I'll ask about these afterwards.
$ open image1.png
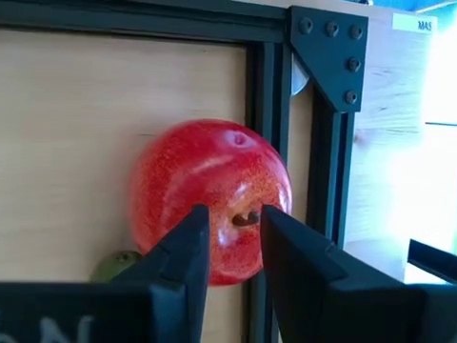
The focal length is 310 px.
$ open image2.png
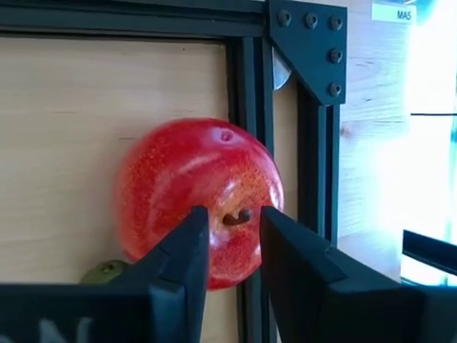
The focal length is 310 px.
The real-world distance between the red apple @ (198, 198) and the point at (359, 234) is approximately 191 millimeters.
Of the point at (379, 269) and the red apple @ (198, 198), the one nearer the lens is the red apple @ (198, 198).
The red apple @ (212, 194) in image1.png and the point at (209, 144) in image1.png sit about 21 millimeters from each other.
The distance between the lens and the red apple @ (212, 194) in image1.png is 126 millimeters.
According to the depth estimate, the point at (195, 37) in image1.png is 162 millimeters from the camera.
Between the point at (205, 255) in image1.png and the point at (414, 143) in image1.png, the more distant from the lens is the point at (414, 143) in image1.png.
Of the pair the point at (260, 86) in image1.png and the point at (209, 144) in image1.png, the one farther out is the point at (260, 86) in image1.png.
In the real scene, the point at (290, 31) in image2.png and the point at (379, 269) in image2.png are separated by 223 millimeters, point to point.
